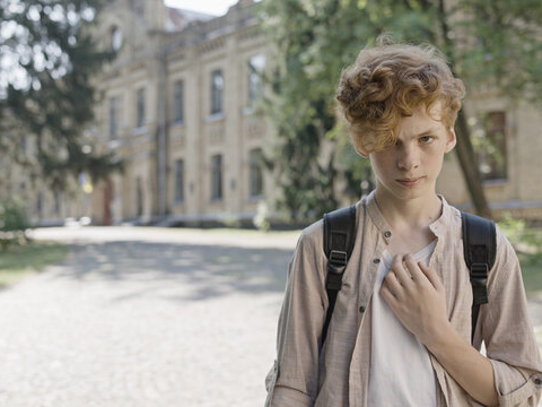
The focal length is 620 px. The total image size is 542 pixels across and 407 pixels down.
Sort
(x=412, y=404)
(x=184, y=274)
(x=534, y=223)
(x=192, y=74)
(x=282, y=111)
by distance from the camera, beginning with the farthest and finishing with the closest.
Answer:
1. (x=192, y=74)
2. (x=534, y=223)
3. (x=282, y=111)
4. (x=184, y=274)
5. (x=412, y=404)

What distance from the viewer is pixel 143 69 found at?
38345mm

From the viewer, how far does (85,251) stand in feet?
61.2

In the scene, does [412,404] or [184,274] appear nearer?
[412,404]

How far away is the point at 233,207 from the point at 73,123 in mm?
9843

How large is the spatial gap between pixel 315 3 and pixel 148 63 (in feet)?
85.7

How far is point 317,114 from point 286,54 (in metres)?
4.23

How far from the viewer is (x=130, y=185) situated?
38.7 meters

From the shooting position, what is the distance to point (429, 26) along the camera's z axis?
1141 cm

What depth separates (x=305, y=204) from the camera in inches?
880

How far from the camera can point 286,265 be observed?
42.9 feet

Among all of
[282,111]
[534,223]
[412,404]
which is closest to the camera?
[412,404]

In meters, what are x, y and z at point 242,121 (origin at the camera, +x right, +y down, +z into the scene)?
(-1.47, -4.18, 31.66)

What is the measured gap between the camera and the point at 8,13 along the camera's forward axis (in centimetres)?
2275

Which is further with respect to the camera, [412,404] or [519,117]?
[519,117]

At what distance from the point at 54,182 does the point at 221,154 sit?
34.6 feet

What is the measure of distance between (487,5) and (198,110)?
77.2 ft

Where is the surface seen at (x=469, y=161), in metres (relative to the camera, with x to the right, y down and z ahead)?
(4.34, -0.93, 13.49)

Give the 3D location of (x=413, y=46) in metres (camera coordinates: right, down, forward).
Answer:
(0.40, -0.44, 1.73)

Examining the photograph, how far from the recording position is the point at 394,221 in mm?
1727

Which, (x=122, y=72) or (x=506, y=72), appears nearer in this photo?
(x=506, y=72)

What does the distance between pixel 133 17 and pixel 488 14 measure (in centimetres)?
2939

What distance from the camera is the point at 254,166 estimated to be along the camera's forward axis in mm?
31178
